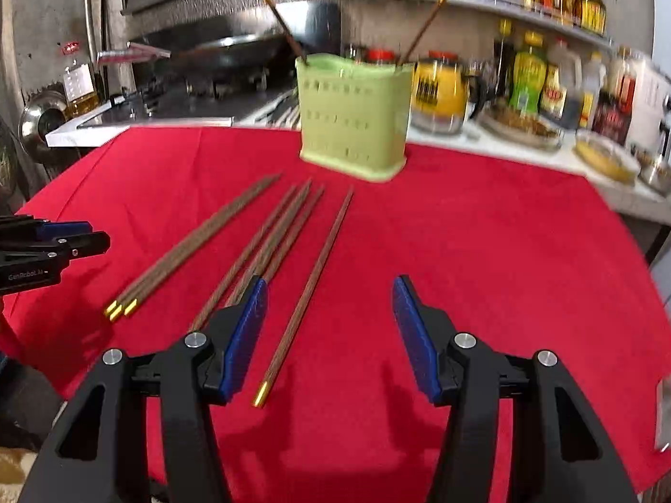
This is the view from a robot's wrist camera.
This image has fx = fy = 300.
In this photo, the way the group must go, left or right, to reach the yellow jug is right.
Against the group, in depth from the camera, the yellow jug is farther.
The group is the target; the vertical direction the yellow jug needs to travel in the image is down.
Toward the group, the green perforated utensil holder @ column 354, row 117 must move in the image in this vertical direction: down.
